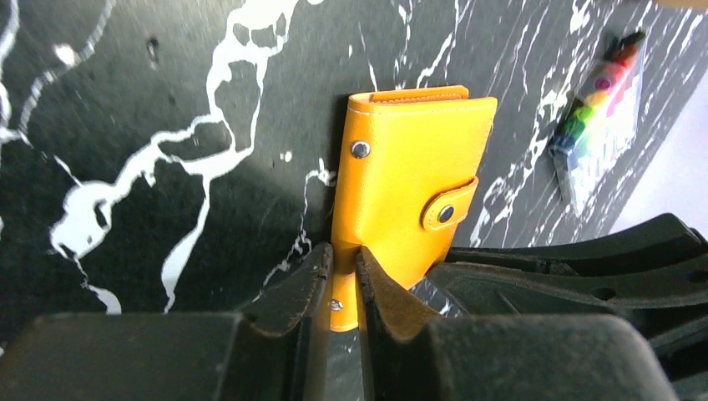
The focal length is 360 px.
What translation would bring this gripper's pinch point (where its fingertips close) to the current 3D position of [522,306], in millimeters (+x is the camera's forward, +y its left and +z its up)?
(29, -89, -33)

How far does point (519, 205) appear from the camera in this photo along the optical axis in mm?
277

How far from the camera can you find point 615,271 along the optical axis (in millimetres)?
176

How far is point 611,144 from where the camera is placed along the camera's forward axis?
1.065 ft

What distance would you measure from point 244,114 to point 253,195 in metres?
0.026

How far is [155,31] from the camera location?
8.0 centimetres

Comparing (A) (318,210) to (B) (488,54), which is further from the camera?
(B) (488,54)

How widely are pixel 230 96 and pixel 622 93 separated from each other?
297 millimetres

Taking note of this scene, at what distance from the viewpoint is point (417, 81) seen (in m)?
0.142

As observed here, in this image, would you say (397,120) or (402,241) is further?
(402,241)

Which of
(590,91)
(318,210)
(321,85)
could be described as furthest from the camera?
(590,91)

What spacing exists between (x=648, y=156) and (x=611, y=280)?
53.5 cm

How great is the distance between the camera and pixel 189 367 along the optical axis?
1.19 inches

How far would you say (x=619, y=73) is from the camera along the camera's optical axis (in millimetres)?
244

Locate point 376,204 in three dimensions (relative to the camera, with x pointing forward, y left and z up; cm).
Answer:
(13.9, -1.1, 0.0)

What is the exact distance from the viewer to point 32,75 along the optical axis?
0.070 meters

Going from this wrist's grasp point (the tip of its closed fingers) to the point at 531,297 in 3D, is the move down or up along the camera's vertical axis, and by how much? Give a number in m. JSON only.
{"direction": "down", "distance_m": 0.028}

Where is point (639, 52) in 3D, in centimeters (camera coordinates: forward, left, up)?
(24.9, -20.4, 10.6)

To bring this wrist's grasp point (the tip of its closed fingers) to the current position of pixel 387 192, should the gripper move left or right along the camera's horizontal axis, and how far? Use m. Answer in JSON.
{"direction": "right", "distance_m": 0.018}

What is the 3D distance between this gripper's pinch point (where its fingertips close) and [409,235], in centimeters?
3.4

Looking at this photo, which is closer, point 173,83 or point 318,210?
point 173,83

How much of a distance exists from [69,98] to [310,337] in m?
0.071

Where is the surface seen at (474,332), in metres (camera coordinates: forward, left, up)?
(0.032, -0.011, -0.012)

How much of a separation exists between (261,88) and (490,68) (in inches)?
4.70

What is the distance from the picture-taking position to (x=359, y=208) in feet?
0.446

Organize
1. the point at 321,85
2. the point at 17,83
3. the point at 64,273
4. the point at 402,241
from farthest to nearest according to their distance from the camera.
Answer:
the point at 402,241 > the point at 321,85 > the point at 64,273 > the point at 17,83

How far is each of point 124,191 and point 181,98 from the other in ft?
0.091
